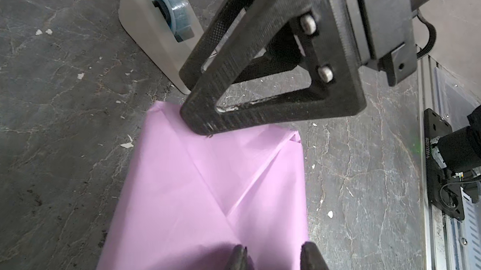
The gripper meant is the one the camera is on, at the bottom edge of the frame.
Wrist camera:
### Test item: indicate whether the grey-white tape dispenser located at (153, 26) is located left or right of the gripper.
left

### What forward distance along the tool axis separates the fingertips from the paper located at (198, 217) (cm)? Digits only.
0.6

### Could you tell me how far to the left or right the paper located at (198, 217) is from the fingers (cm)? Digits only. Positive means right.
-2.8

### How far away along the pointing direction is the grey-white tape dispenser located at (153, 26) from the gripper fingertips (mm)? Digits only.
192

